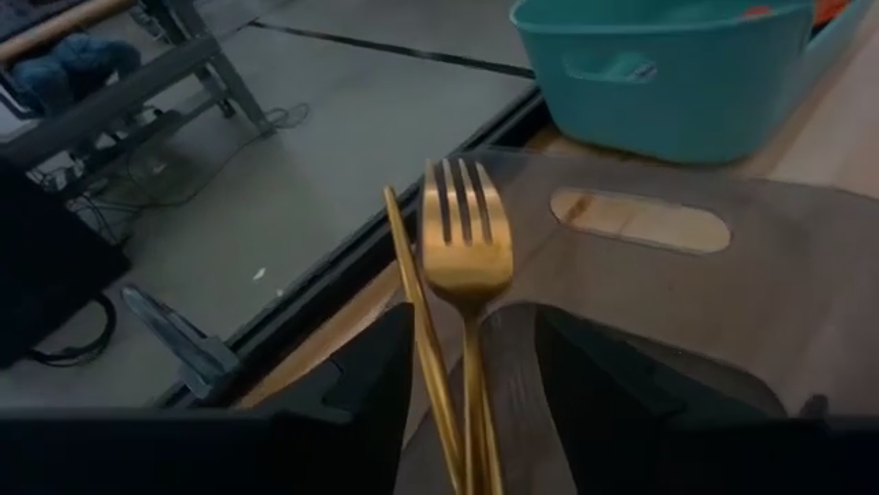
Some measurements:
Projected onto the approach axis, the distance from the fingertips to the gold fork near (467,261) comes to 19 millimetres.
